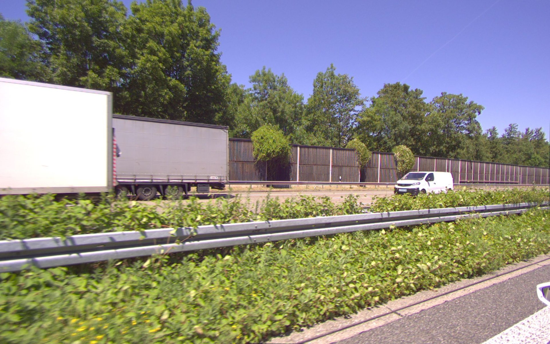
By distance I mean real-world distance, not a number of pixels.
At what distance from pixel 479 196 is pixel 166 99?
8.93m

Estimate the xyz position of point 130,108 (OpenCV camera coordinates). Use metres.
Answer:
(-3.68, -1.59, 7.08)

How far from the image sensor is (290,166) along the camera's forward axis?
29040mm

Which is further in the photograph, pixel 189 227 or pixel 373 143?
pixel 373 143

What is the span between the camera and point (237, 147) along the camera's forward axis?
16616 mm

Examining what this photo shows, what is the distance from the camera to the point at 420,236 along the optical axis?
18.1ft

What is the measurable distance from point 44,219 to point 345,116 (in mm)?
33734

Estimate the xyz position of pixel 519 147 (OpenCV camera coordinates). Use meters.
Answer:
(56.57, -5.96, 65.77)

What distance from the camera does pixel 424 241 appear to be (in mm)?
4947

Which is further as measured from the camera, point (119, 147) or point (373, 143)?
point (373, 143)

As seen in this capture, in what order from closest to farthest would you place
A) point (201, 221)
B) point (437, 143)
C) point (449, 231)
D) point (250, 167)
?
point (201, 221), point (449, 231), point (250, 167), point (437, 143)

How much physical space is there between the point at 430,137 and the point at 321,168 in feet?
88.1

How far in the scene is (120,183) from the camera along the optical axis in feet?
23.0

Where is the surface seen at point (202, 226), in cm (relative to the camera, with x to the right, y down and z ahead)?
(-97, 66, 369)

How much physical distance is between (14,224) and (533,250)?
8.49m

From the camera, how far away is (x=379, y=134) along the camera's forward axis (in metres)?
38.5

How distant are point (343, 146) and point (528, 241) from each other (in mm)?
25961

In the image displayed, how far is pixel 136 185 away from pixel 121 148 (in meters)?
0.93

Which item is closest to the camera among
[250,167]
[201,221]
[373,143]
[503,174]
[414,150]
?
[201,221]

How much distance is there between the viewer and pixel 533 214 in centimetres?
860

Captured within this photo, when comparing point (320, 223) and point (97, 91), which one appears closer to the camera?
point (320, 223)

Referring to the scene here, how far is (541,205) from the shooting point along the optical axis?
9789mm

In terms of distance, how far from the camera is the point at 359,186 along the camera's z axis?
99.1 feet
